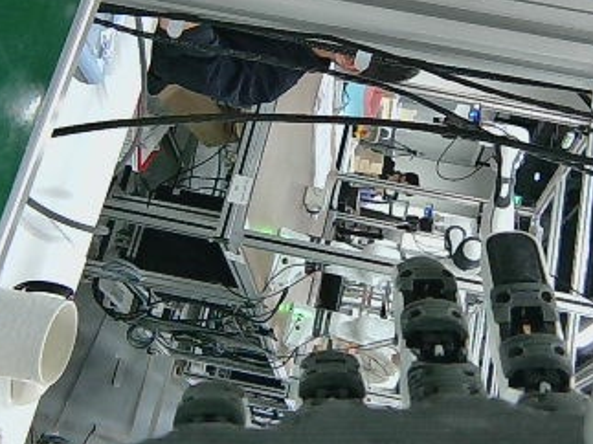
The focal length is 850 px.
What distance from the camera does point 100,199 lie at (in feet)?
3.51

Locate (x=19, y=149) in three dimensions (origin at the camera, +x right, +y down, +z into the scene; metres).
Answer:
(-0.085, -0.023, 0.268)

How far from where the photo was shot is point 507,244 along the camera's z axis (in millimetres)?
293

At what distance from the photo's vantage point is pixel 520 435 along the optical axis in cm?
13.5

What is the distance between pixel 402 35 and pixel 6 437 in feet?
2.32

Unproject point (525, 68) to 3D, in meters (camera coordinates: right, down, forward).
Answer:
(0.126, -0.084, 0.456)

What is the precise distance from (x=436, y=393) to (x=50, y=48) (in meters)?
0.16

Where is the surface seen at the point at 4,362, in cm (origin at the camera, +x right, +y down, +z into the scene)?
(-27.0, 13.0, 81.9)

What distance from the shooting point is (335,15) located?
0.46 meters

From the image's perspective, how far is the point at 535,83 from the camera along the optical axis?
478 mm

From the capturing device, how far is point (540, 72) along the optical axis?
17.97 inches

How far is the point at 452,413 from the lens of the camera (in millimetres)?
148

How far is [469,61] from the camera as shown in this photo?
0.46 meters

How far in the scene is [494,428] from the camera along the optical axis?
14.0cm

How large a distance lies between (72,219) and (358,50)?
24.20 inches
